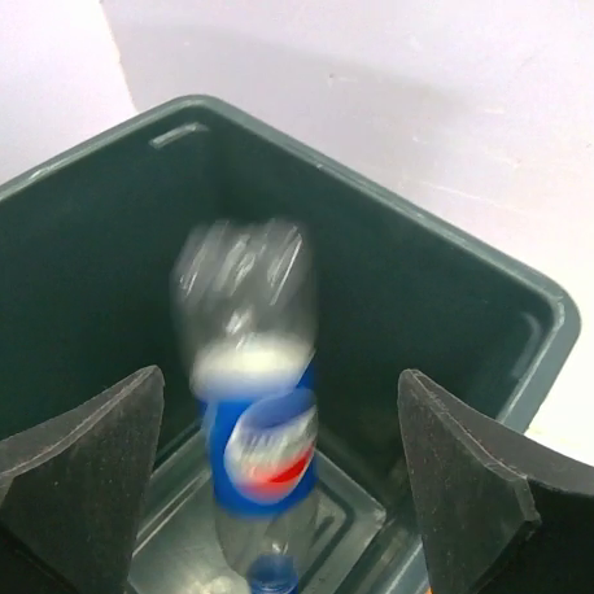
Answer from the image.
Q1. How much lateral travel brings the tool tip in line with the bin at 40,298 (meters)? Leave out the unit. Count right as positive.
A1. -0.153

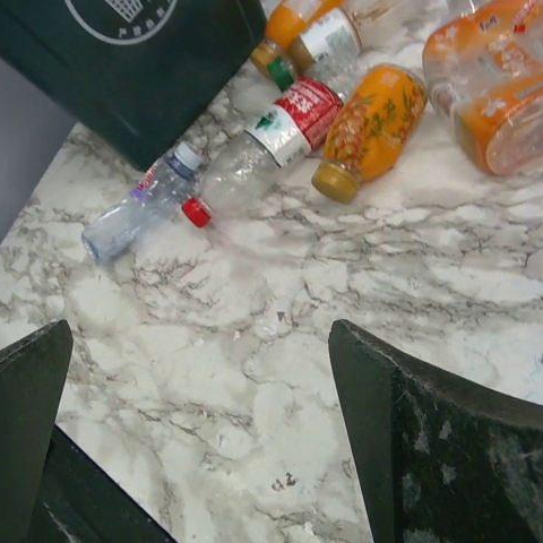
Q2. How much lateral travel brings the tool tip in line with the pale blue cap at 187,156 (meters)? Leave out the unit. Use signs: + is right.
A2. -0.024

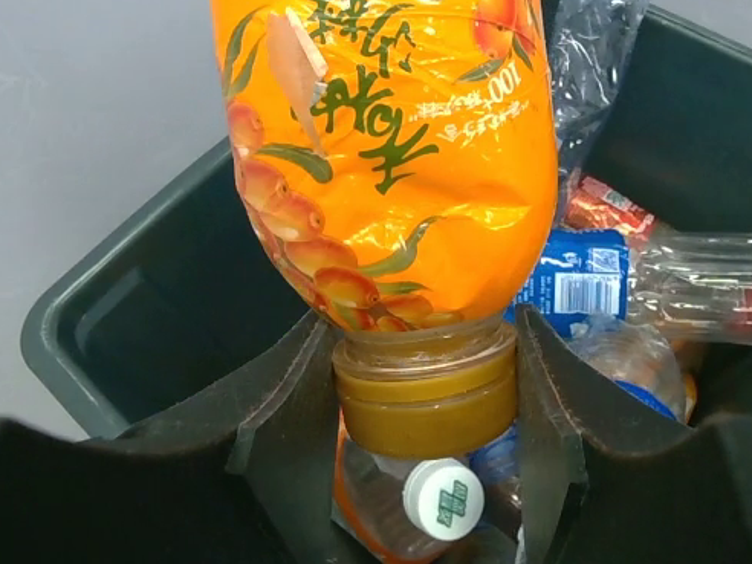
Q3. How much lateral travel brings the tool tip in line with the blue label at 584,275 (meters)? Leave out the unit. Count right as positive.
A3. 0.072

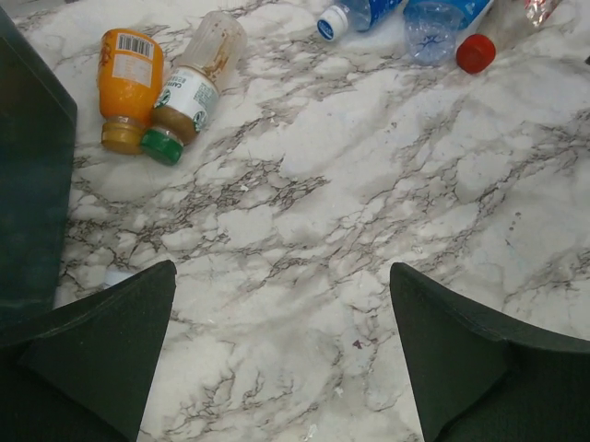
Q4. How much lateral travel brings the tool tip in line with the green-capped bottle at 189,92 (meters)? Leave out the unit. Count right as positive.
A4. -0.101

